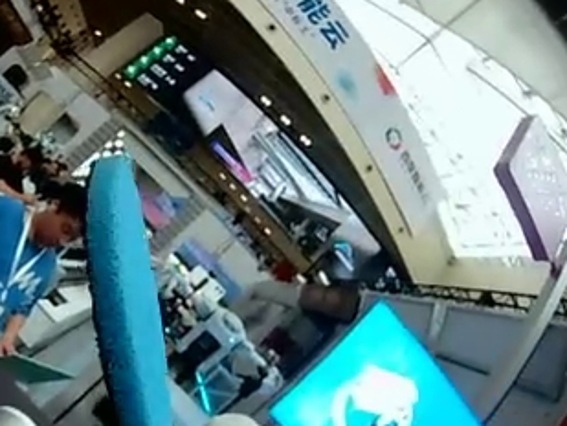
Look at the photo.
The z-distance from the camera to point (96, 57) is six hundred thirty-seven centimetres.
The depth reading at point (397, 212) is six hundred forty-four centimetres.
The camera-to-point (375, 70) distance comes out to six hundred thirty-one centimetres.
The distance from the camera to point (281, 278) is six hundred sixty-four centimetres.
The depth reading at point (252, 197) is six hundred sixty-eight centimetres.
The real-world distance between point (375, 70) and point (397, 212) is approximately two hundred thirty-nine centimetres.
